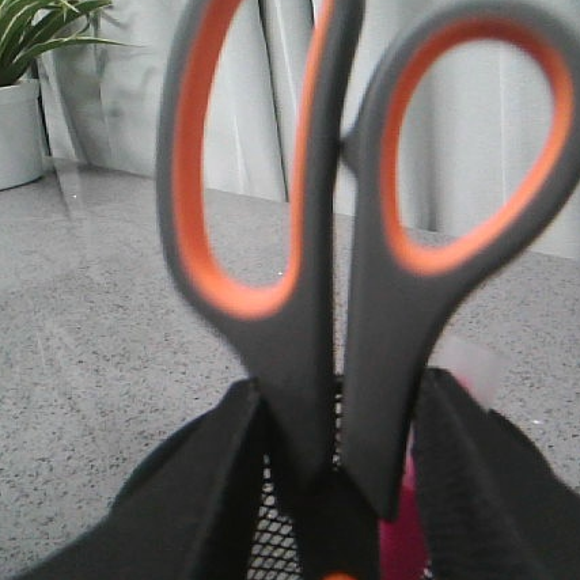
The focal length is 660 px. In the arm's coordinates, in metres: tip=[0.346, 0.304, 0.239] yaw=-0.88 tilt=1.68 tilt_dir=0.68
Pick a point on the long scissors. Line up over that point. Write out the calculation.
Long scissors: pixel (364, 284)
Spot straight below the gripper: (346, 423)
Offset right in the picture ≈ 0.006 m
Offset up in the picture ≈ -0.010 m (measured parallel to the ground, though from here the point appears above the landing spot)
Picture right, in the arm's axes = (cos(yaw), sin(yaw)) = (cos(-0.88), sin(-0.88)) = (0.637, -0.771)
Picture up, in the arm's axes = (-sin(yaw), cos(yaw)) = (0.771, 0.637)
Move = offset right × picture right + offset up × picture up = 0.006 × (0.637, -0.771) + (-0.010) × (0.771, 0.637) = (-0.004, -0.011) m
Goal = tip + move = (0.346, 0.304) + (-0.004, -0.011) = (0.342, 0.293) m
Distance to move = √((-0.004)² + (-0.011)²) = 0.012 m
Lined up to begin with (within 0.02 m)? 0.012 < 0.02, so yes
